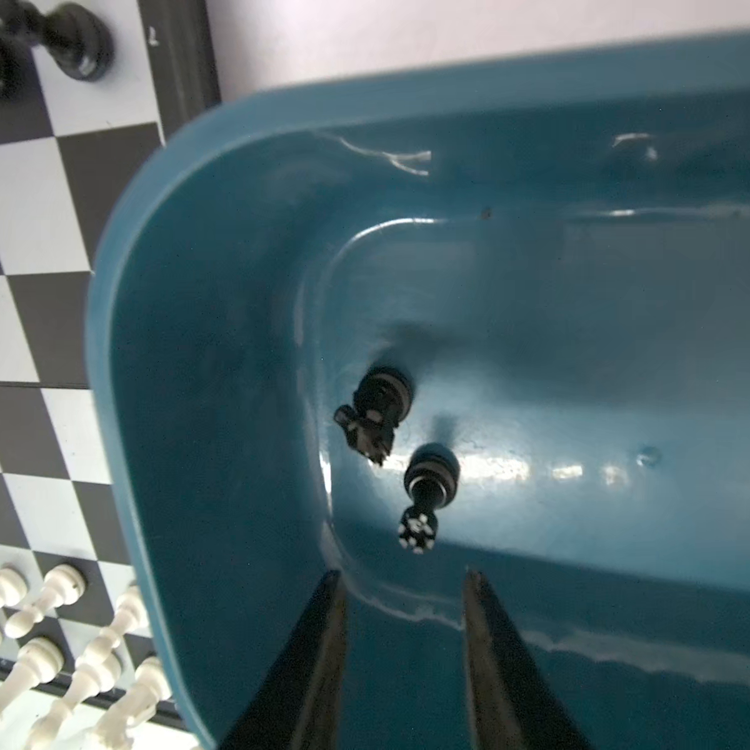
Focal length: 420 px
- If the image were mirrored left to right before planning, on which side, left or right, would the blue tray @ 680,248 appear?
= left
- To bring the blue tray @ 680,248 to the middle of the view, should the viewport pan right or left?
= right
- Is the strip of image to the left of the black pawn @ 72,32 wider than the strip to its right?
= no
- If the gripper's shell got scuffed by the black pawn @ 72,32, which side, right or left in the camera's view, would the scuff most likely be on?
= left
